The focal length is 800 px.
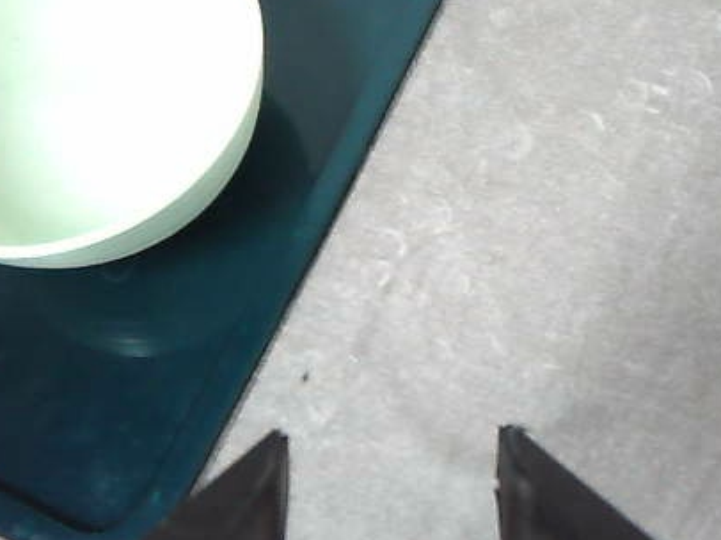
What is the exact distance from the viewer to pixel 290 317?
284 millimetres

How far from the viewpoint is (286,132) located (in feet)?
1.002

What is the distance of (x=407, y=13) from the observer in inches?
12.32

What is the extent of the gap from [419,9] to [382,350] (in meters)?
0.136

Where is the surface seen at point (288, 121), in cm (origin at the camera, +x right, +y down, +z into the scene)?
(-2.7, -5.7, 30.7)

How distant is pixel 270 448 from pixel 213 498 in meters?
0.018

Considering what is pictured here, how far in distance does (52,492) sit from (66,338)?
0.052 m

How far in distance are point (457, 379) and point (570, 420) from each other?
40mm

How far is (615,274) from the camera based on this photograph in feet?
0.914

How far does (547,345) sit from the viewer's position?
27.2 cm

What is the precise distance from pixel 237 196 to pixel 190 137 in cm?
2.7

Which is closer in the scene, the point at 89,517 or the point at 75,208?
the point at 89,517

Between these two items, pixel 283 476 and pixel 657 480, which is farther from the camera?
pixel 657 480

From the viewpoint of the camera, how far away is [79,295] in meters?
0.290

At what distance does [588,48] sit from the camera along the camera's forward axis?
309 mm

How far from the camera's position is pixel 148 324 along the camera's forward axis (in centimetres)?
28.4

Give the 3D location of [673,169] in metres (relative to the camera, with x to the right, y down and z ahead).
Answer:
(0.114, -0.037, 0.289)

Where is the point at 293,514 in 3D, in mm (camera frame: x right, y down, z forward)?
(-21, 79, 262)

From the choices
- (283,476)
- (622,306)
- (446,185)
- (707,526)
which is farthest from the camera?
(446,185)

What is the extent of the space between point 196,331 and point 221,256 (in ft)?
0.093

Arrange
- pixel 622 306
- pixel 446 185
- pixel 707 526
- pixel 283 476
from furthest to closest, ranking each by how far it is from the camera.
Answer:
1. pixel 446 185
2. pixel 622 306
3. pixel 707 526
4. pixel 283 476

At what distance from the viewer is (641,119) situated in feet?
0.975

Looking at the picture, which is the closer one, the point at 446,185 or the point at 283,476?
the point at 283,476
